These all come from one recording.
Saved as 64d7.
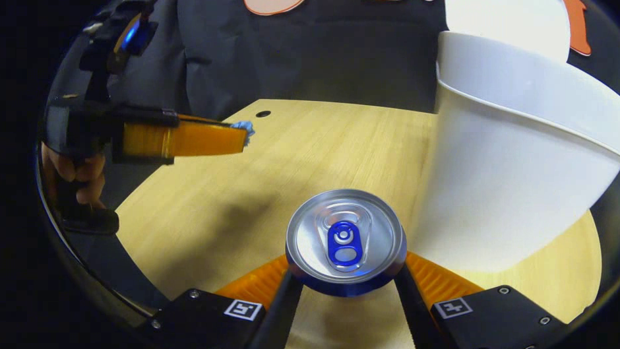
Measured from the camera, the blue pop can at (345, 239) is 11 centimeters away.
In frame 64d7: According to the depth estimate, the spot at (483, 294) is 5 centimeters from the camera.
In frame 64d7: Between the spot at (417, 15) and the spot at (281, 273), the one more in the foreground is the spot at (281, 273).
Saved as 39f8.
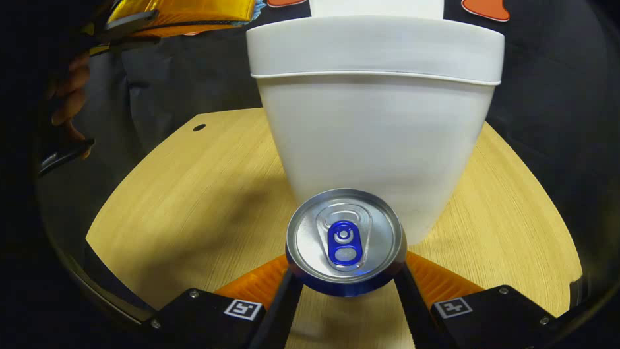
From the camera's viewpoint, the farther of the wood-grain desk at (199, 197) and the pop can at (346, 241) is the wood-grain desk.
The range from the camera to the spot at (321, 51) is 12 centimeters.
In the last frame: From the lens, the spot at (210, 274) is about 27 centimeters away.
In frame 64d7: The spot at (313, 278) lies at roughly 10 centimeters from the camera.
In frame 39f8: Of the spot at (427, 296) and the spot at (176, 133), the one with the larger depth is the spot at (176, 133).
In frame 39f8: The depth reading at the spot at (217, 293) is 9 centimeters.
